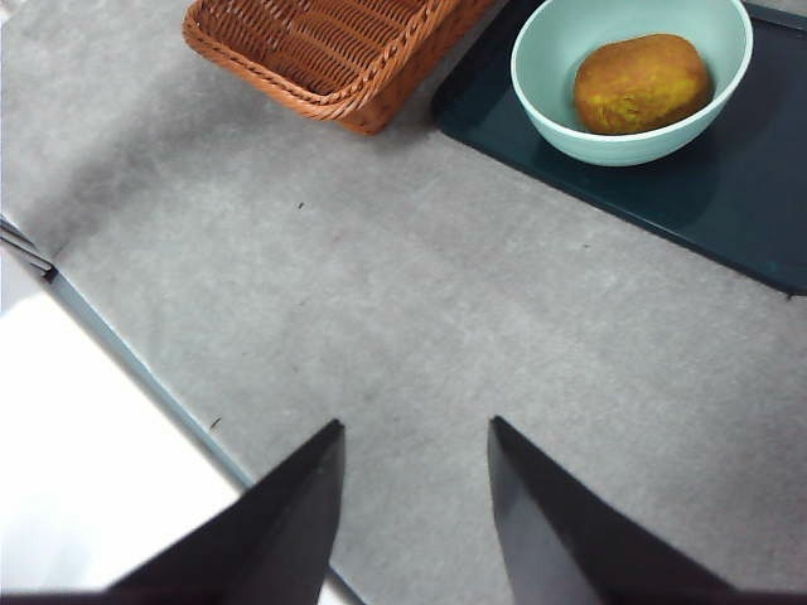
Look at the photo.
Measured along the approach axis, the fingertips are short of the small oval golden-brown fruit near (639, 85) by 21.6 centimeters.
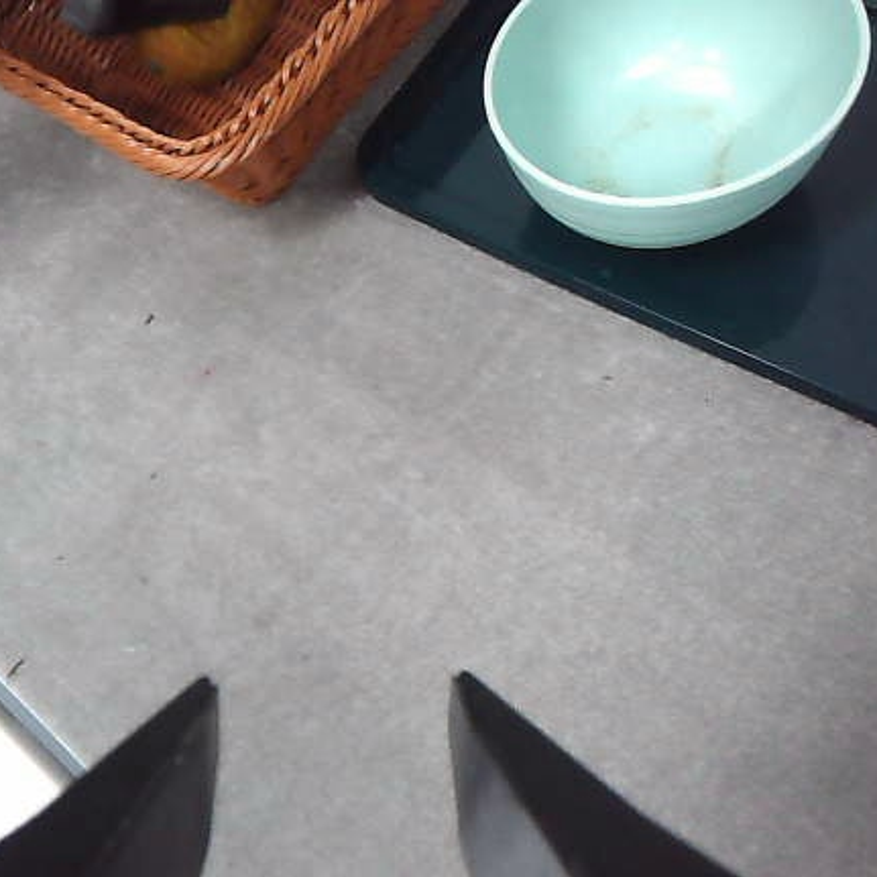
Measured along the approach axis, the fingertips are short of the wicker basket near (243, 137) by 26.6 centimeters.
